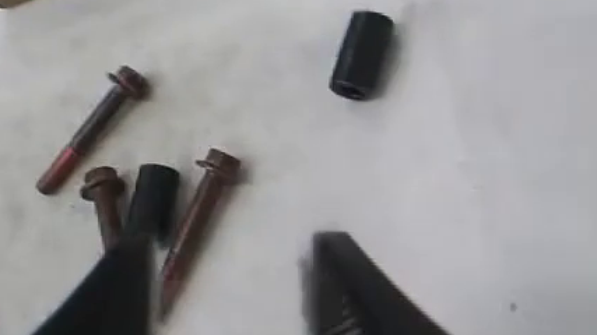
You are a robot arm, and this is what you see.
Edge to edge, the lone sleeve at x=360, y=53 spans 2.1 cm.
The length of the lone sleeve at x=360, y=53 is about 3.6 cm.
By my estimate, the bolt at x=192, y=215 is 27.9 cm from the camera.
The camera is separated from the lone sleeve at x=360, y=53 by 27.0 cm.
